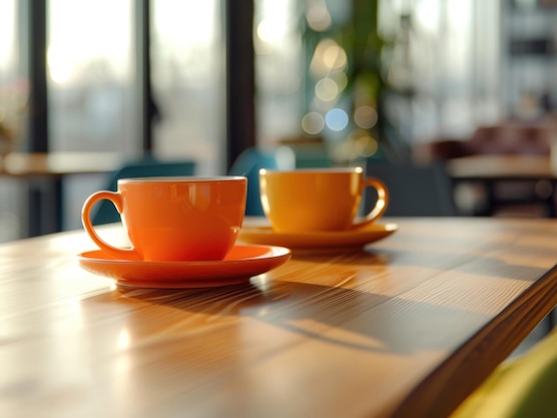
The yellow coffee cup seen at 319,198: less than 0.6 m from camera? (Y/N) N
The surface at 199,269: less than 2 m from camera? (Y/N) Y
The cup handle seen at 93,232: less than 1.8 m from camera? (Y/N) Y
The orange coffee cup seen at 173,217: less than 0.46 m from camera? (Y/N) N
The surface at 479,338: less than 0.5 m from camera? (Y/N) N
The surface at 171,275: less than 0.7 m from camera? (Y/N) N
